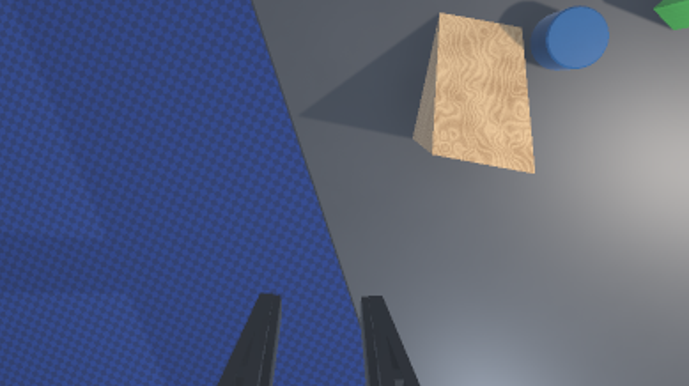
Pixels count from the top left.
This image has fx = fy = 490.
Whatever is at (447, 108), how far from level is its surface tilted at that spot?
about 44 deg
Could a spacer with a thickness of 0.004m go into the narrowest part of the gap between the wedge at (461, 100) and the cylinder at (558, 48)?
yes
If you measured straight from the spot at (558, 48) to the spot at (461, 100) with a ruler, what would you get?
about 0.090m
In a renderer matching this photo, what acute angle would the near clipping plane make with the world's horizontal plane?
about 12 deg
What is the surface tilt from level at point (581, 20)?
about 0 deg
